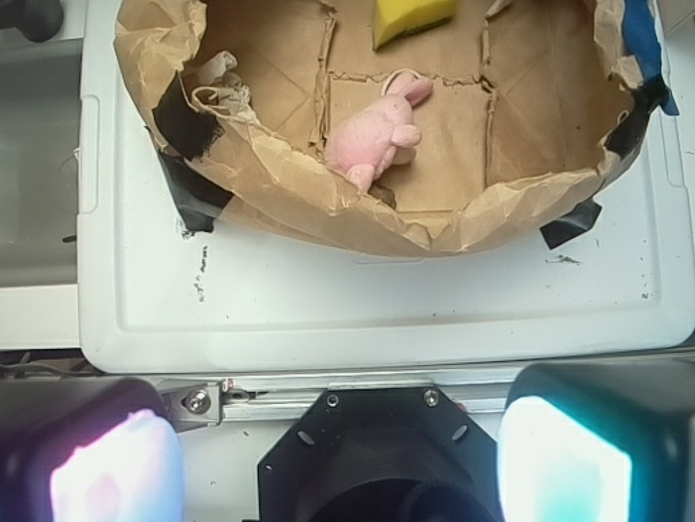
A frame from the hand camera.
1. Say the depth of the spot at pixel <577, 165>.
28.4 centimeters
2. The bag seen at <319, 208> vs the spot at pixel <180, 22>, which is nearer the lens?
the bag seen at <319, 208>
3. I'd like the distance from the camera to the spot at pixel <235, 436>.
28.2 centimeters
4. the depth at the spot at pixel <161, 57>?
17.5 centimeters
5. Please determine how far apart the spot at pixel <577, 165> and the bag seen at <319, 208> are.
20.0 centimeters
